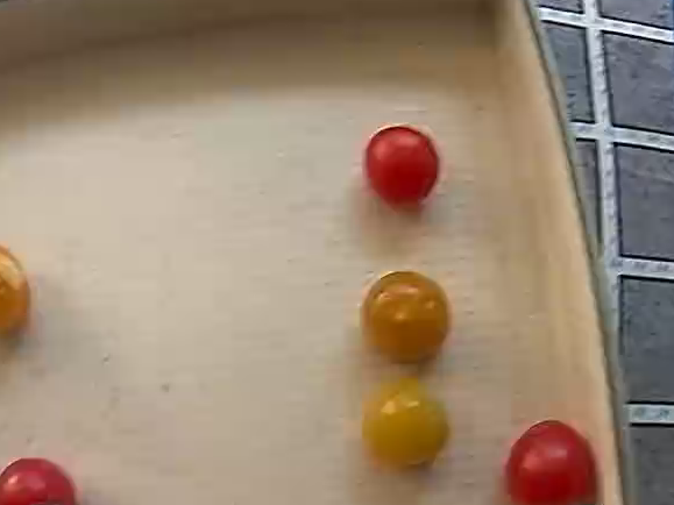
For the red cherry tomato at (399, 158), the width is 0.020 metres.
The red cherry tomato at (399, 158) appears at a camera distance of 0.187 metres.
